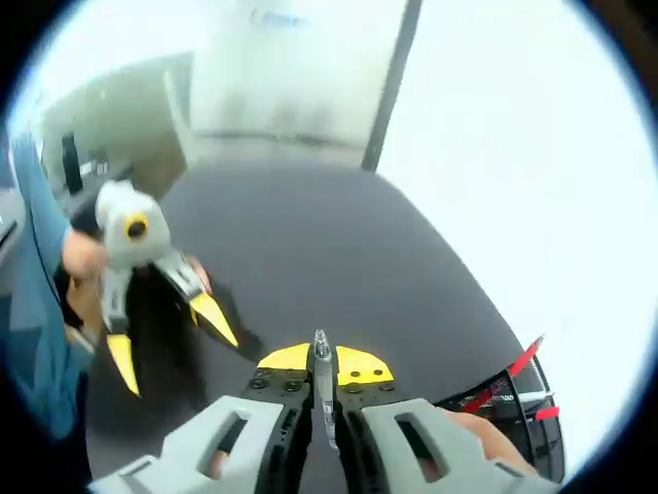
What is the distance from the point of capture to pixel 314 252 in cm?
36.6

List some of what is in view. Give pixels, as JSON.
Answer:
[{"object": "slim silver pen", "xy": [322, 386]}]

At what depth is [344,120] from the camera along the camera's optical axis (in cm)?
72.8

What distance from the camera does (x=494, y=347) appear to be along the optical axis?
0.26 metres

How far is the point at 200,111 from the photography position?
577 millimetres

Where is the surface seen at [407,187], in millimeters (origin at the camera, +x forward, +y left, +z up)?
(659, -263, 190)

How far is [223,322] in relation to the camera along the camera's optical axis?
7.40 inches

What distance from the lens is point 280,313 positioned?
0.26m

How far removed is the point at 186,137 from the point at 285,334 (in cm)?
80.1

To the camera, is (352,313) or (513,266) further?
(513,266)

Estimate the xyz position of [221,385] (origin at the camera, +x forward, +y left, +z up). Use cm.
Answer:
(16.9, 10.6, -14.1)

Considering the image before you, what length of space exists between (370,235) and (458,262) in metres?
0.22

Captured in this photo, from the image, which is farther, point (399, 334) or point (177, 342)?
point (399, 334)

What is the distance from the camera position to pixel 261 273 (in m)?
0.30

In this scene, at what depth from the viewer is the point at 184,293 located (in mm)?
181

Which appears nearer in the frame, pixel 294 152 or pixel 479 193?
pixel 479 193

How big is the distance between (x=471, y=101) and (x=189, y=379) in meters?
0.73

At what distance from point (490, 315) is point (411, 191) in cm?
44.5
